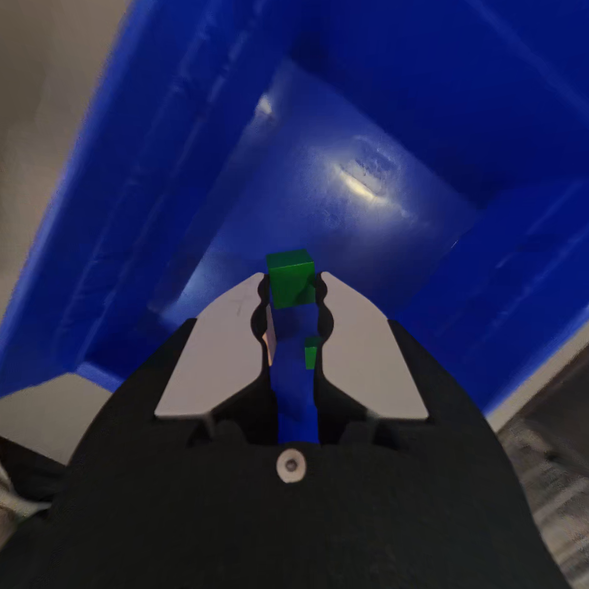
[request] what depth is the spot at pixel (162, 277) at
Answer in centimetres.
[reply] I'd say 20.6 cm.
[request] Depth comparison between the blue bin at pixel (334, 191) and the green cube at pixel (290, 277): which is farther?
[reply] The blue bin is the farther one.
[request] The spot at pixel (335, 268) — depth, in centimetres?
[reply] That's 20.3 cm.
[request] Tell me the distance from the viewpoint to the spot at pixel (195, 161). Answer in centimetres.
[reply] Maybe 15.3 cm.
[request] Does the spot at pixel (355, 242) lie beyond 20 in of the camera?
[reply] No.
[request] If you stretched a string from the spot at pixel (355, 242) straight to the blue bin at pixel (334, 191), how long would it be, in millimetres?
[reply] Around 42 mm, point to point.
